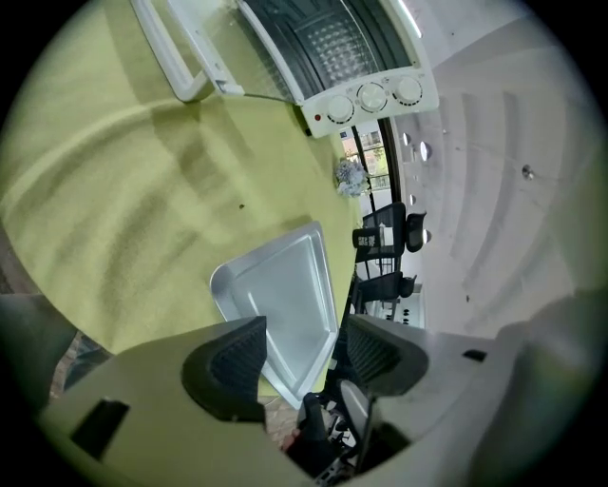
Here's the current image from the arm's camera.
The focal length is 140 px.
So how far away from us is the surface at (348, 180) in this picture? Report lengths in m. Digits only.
0.410
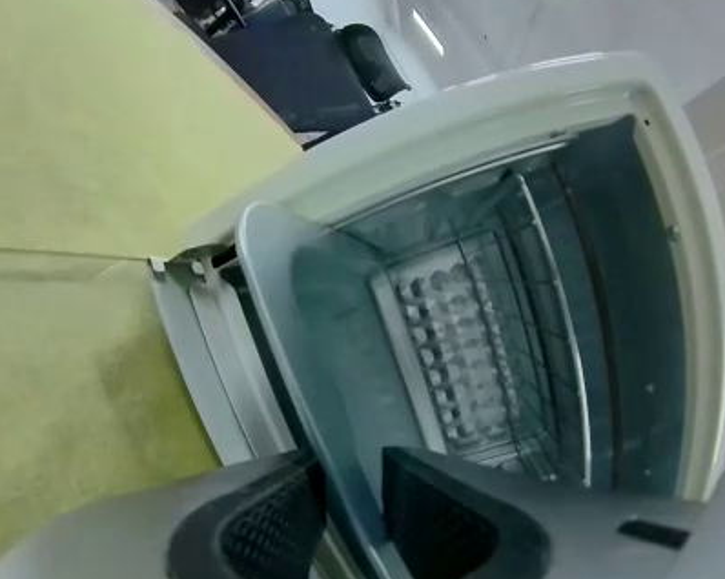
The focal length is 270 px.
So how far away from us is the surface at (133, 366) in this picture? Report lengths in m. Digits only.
0.094
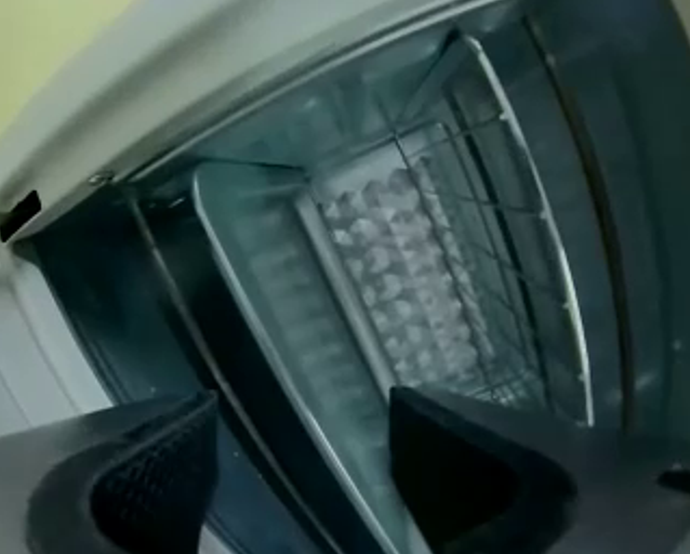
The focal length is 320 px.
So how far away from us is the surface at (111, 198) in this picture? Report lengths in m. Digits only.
0.089
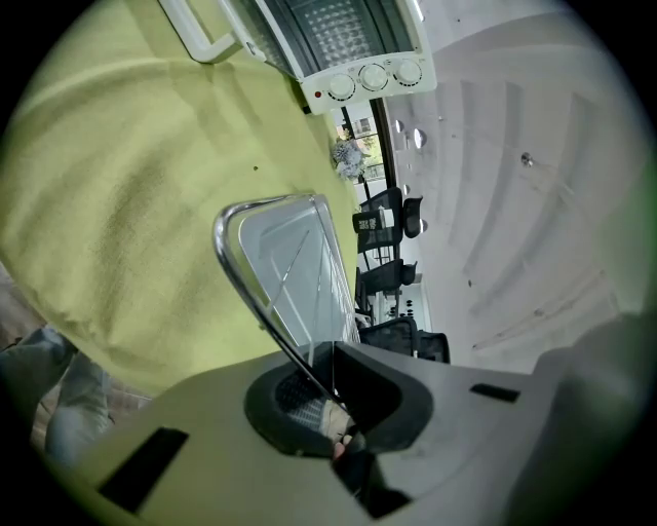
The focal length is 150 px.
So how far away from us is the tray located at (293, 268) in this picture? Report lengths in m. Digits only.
0.196
